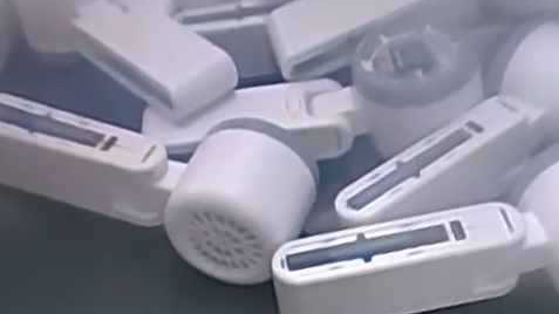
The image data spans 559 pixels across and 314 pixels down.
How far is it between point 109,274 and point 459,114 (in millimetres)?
178

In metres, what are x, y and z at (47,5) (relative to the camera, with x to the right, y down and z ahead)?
(-0.123, -0.080, 0.466)

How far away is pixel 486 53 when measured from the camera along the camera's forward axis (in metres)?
0.414

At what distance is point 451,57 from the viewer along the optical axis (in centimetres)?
40.9

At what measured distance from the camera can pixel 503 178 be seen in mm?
410

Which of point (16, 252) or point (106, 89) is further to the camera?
point (106, 89)

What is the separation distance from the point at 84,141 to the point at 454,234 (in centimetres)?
16.9

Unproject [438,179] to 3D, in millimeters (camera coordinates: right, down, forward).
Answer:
(69, 10, 388)

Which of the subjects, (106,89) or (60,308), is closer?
(60,308)

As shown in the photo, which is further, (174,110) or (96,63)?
(96,63)

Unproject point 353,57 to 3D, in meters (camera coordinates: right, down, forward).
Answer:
(0.036, -0.048, 0.434)

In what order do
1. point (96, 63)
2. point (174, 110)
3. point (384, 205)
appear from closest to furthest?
1. point (384, 205)
2. point (174, 110)
3. point (96, 63)

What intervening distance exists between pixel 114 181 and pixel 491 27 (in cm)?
18.8

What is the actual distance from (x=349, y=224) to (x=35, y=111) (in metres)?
0.157

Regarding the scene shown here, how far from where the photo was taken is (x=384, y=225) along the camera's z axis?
37.2 cm

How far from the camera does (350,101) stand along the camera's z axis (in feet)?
1.411

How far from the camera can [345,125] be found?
1.394ft

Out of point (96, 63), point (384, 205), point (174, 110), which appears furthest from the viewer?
point (96, 63)

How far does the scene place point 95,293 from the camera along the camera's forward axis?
0.411 m

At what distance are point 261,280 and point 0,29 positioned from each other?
0.220 metres

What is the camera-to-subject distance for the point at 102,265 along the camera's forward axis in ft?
1.364

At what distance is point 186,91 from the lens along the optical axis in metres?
0.425
